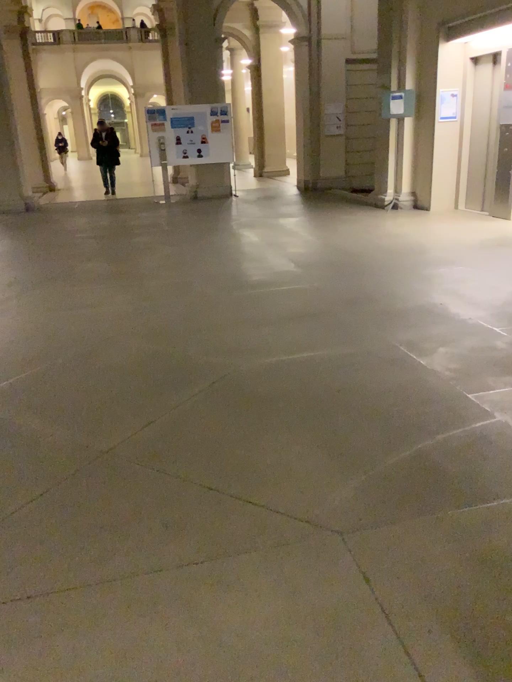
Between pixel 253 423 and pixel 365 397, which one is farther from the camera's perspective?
pixel 365 397

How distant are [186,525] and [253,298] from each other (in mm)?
2918

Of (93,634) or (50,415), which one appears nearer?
(93,634)

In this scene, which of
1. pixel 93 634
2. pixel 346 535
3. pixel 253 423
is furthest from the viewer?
pixel 253 423

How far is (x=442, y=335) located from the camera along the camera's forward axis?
3740 mm

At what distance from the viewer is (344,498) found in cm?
217

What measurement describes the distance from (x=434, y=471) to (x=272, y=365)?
1.36m

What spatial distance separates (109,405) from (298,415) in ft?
3.36

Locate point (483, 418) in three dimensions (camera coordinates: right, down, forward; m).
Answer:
(1.09, 0.40, 2.69)

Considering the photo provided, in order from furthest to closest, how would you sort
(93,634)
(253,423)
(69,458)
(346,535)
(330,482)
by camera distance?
(253,423), (69,458), (330,482), (346,535), (93,634)

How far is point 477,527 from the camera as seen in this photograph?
1970mm

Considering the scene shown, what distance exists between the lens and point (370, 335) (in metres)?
3.83

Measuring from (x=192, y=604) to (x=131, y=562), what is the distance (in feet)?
0.97

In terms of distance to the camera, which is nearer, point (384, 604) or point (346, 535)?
point (384, 604)

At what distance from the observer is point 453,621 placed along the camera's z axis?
1.61 metres

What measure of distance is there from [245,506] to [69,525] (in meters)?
0.66

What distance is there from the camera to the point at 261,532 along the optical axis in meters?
2.01

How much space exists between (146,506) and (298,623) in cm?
80

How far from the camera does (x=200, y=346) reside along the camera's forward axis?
12.5 ft

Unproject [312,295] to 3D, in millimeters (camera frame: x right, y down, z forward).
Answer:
(485, -321, 4793)

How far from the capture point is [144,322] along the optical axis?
4332mm

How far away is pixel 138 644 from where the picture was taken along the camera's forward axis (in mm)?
1589

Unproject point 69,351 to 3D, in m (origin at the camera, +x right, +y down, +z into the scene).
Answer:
(-1.25, 0.12, 3.81)
